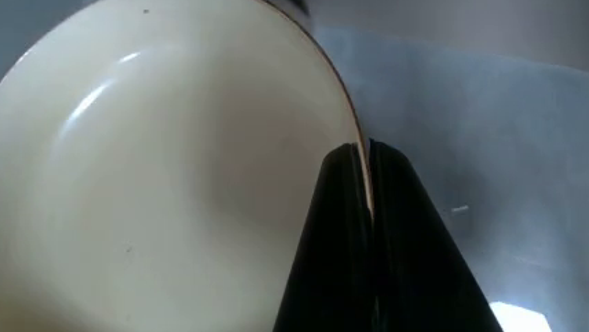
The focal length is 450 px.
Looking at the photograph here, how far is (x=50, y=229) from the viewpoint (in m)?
0.179

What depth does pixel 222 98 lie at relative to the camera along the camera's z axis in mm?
171

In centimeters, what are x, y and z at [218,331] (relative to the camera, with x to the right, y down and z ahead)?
(-2.7, 5.9, 16.2)

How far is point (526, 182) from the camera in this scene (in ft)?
1.899

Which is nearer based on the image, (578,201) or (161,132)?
(161,132)

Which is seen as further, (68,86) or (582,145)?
(582,145)

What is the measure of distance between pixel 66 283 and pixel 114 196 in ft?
0.118

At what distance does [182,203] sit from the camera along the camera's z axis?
17.8cm

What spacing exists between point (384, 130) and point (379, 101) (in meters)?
0.042

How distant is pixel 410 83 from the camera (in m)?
0.614

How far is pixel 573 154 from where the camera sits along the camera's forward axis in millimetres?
555

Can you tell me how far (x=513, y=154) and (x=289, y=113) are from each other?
51.4 cm

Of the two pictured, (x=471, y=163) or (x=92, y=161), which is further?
(x=471, y=163)

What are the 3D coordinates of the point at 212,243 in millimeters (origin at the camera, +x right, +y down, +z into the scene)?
(-30, 29, 172)

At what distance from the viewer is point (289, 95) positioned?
157mm

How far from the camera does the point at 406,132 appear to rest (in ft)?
2.055

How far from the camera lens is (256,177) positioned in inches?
6.59

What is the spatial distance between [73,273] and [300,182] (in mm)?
94

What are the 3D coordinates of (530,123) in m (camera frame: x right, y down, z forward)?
(0.309, -0.056, 0.568)

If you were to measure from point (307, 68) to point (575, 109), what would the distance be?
0.533m

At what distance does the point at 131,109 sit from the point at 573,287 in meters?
0.615
